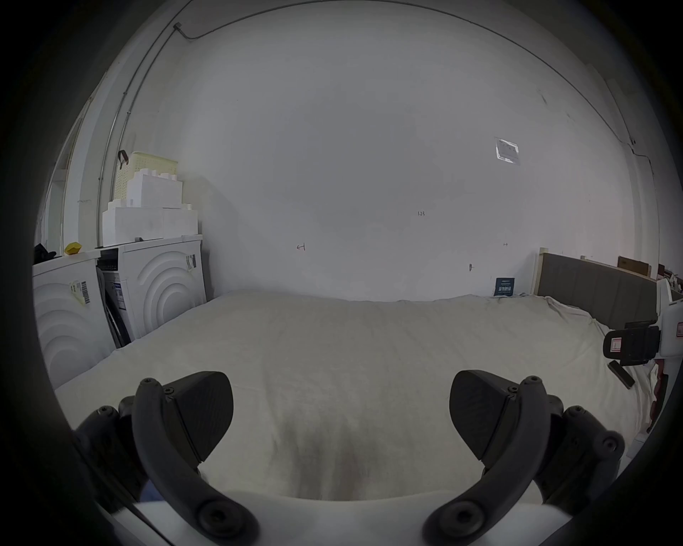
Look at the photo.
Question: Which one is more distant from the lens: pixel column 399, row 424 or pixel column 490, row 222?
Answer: Pixel column 490, row 222

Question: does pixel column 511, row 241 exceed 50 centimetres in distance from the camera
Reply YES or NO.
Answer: YES

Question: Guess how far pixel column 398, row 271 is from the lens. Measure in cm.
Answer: About 105.3 centimetres

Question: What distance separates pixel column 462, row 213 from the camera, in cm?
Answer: About 97.6 centimetres

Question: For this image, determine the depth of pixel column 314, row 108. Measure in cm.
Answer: About 89.0 centimetres

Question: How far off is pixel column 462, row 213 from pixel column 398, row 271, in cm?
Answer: About 50.5 centimetres

